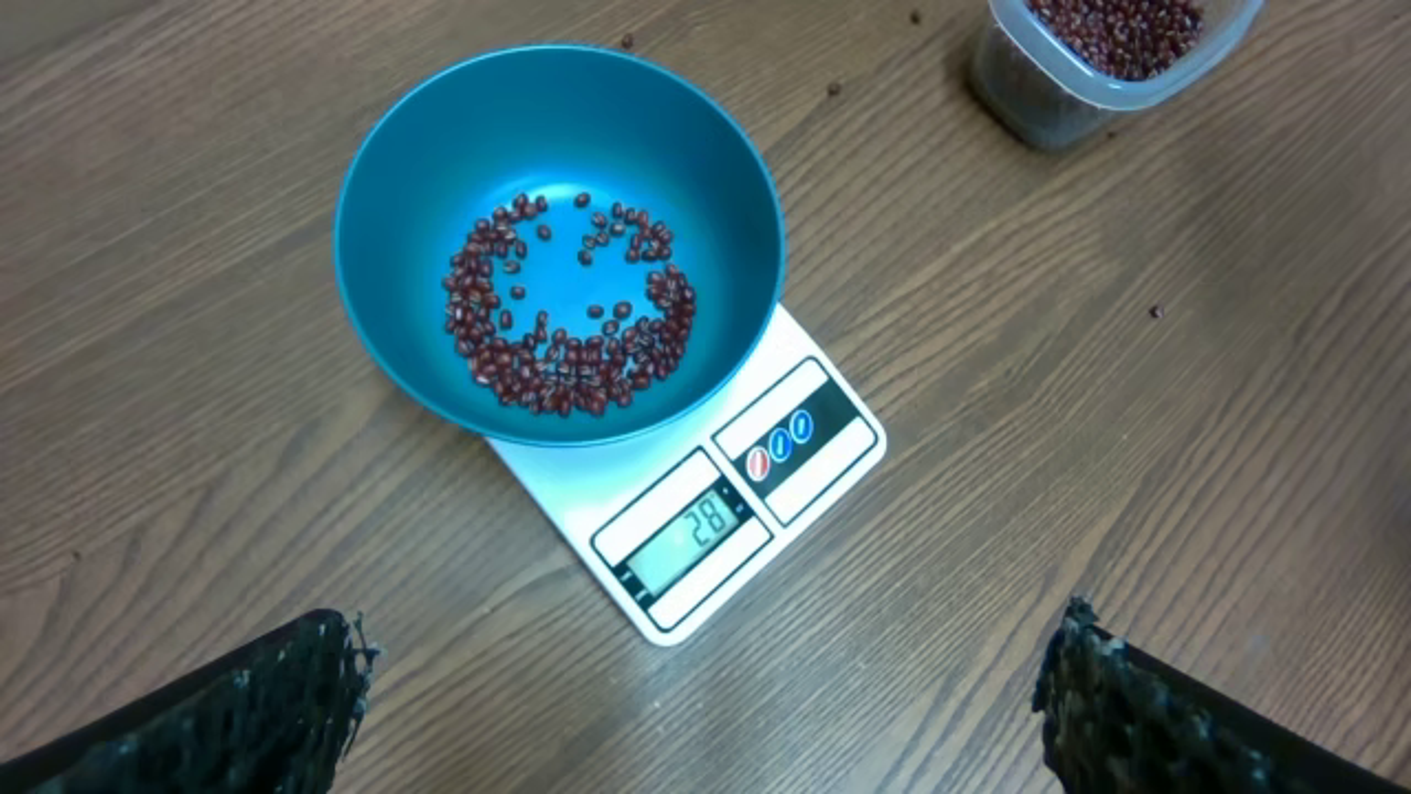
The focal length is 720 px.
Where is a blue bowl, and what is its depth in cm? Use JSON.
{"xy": [556, 120], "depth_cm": 31.5}
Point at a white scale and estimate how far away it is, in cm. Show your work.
Location: (677, 506)
Endpoints: (574, 551), (823, 353)
Size in pixels = √((823 − 574)² + (551 − 353)²) = 318 px
True size ≈ 15.2 cm
Distance from the camera = focal length × true size / size in pixels = 720 × 15.2 / 318 = 34.4 cm
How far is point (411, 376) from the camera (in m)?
0.26
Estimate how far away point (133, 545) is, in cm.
31.0
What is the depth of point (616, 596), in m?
0.32
